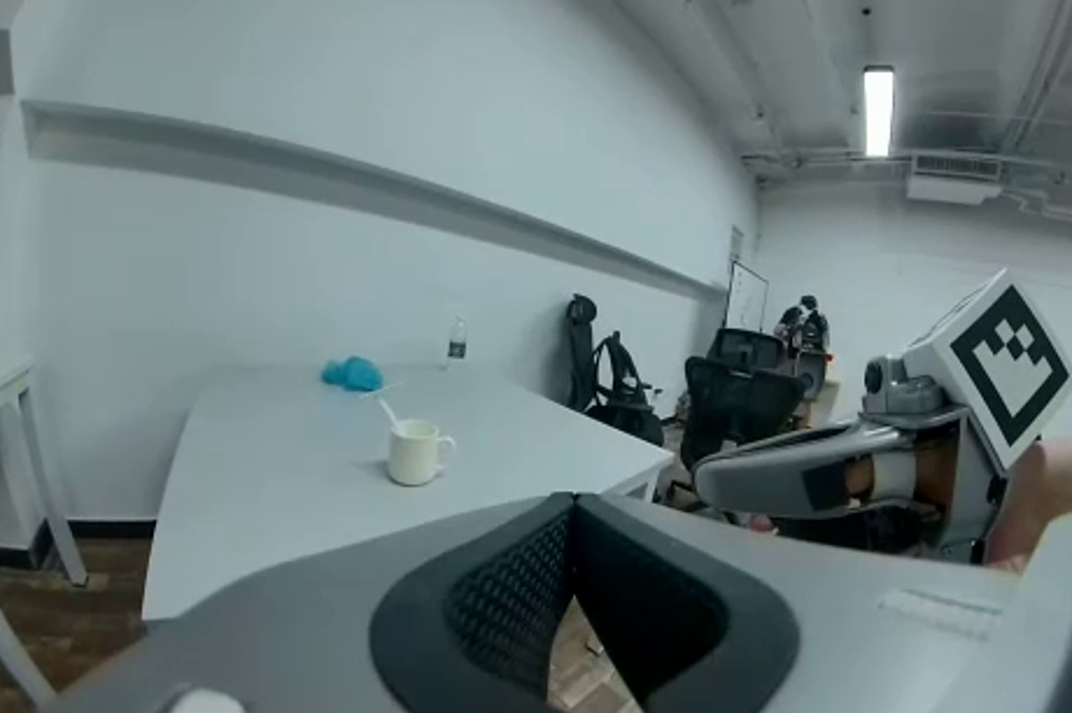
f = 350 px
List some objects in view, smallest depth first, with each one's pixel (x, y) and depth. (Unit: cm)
1. white mug: [413, 455], 53.5 cm
2. blue cloth: [355, 373], 90.3 cm
3. black office chair: [739, 348], 133.3 cm
4. black office chair: [730, 404], 141.0 cm
5. whiteboard: [746, 301], 340.3 cm

